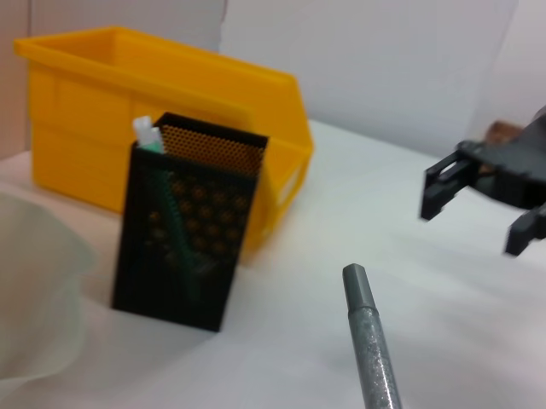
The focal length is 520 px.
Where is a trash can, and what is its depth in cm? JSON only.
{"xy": [103, 112], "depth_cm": 38.7}
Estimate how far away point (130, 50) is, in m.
0.495
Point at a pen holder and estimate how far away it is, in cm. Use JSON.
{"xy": [188, 231], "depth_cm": 30.0}
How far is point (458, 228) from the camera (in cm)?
55.2
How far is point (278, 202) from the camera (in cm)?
38.1
